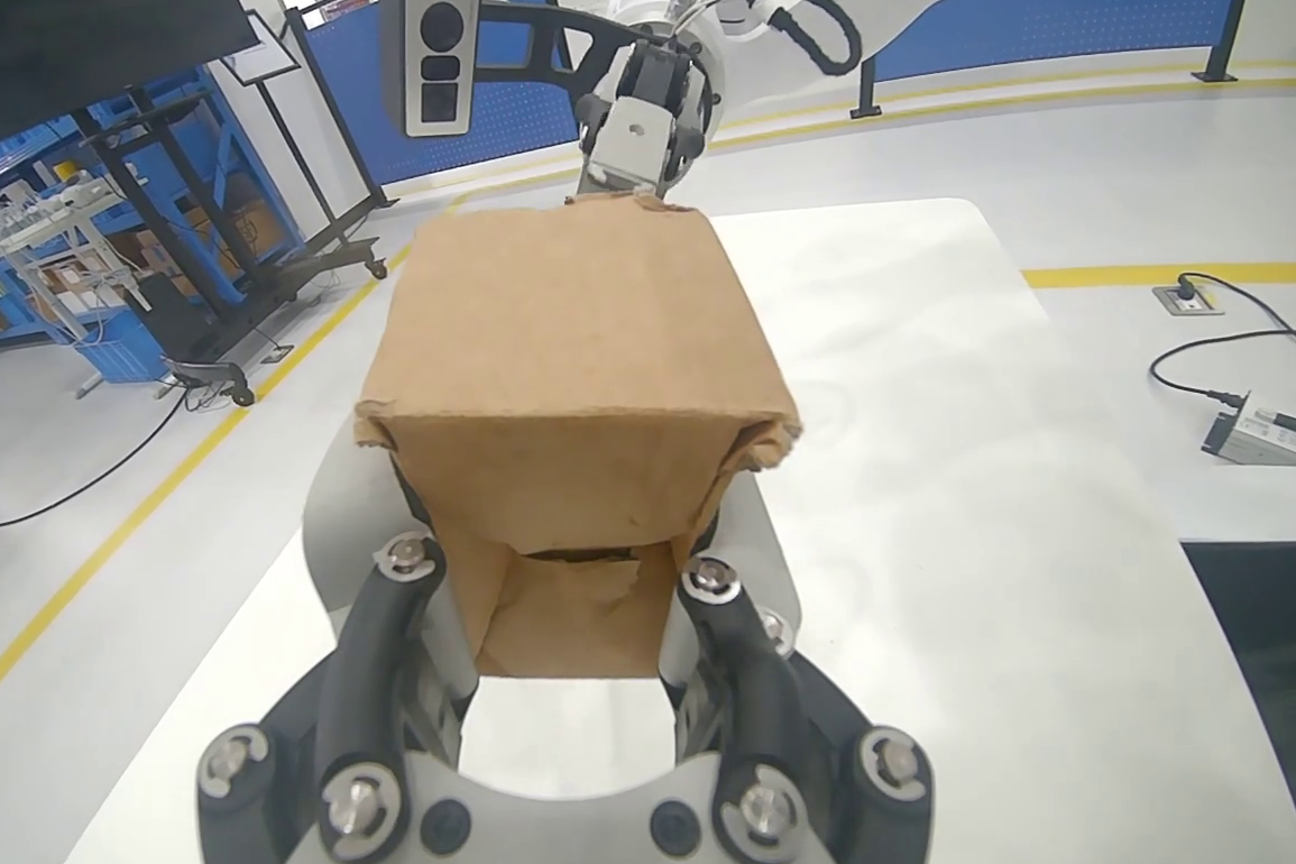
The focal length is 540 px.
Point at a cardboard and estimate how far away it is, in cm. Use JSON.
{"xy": [572, 379], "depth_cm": 8.4}
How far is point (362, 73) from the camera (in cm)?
303.5
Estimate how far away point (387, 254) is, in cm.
286.3
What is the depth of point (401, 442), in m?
0.086
